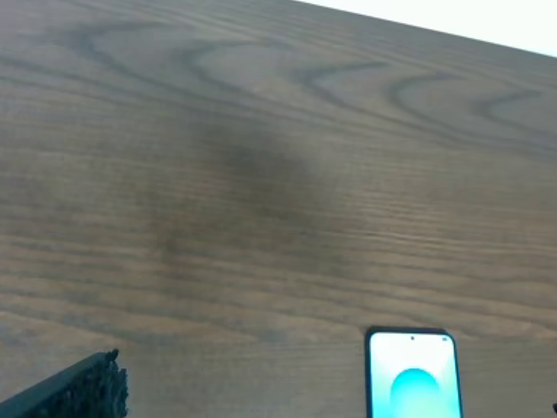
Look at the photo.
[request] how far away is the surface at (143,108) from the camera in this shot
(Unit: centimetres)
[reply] The camera is 41.3 centimetres from the surface at (143,108).
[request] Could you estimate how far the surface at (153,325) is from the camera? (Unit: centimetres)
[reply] Approximately 34.1 centimetres.
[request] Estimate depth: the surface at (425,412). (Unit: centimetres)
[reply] About 34.1 centimetres.
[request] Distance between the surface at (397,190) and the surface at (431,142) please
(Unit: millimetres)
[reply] roughly 74 millimetres
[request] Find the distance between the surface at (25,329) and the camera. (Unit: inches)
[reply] Around 12.9 inches.
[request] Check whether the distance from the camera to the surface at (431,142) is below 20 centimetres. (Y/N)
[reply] N
